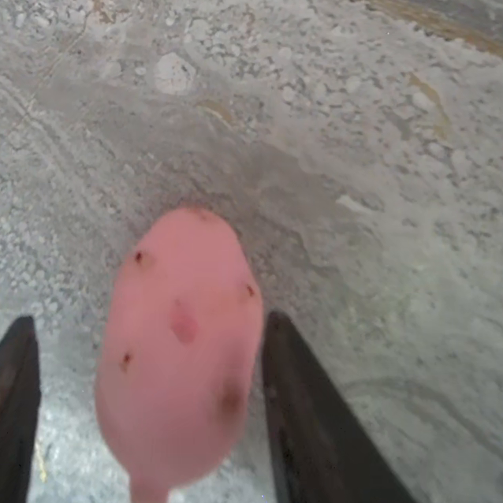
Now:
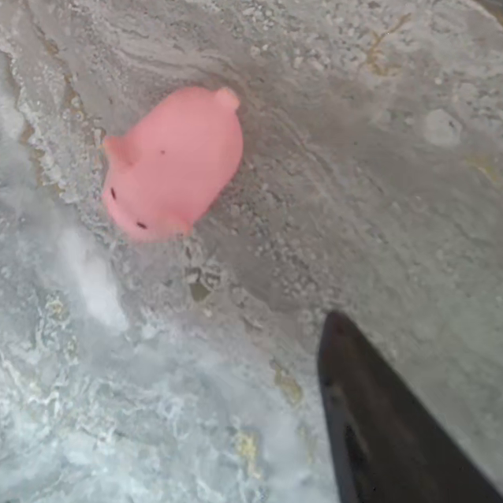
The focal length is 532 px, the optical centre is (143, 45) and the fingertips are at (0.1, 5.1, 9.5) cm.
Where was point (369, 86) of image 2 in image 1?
[97, 37]
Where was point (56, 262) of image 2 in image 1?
out of view
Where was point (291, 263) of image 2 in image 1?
[18, 251]
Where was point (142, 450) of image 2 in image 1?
out of view
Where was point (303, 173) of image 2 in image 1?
[28, 146]
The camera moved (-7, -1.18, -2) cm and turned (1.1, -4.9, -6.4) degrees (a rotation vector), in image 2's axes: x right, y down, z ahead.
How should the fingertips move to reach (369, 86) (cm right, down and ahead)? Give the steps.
Match in image 1: (97, 37)
Lens distortion: small
Corrected for the turn = (97, 37) rotated by (-1.1, 4.9, 6.4) degrees = (143, 45)
Shift in x = 143 - 369 = -226 px
Pixels from centre = 143 - 143 = 0 px
Depth = (focal length * move right - pixels from centre * move ahead) / shift = (532 * (-7) - 0 * (-2)) / (-226) = (-3724 - 0) / (-226) = -3724 / (-226) = 16.5 cm
Right of the camera = (x - centre x) * depth / focal length = (369 - 143) * 16.5 / 532 = 7.0 cm
Down from the camera = (y - centre y) * depth / focal length = (86 - 45) * 16.5 / 532 = 1.3 cm
Offset = (right, down, depth) - fingertips = (7.0, 1.3, 16.5) - (0.1, 5.1, 9.5) = (6.9, -3.8, 7.0) cm
Would the fingertips close on that exact spot? no
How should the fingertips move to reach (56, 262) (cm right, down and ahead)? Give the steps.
Match in image 1: out of view, so can't triangulate
Depth ~ 17.1 cm
Right of the camera ~ -2.8 cm
Down from the camera ~ 6.5 cm
Offset = (right, down, depth) - fingertips = (-2.8, 6.5, 17.1) - (0.1, 5.1, 9.5) = (-2.9, 1.4, 7.6) cm
Would the fingertips close on that exact spot? no
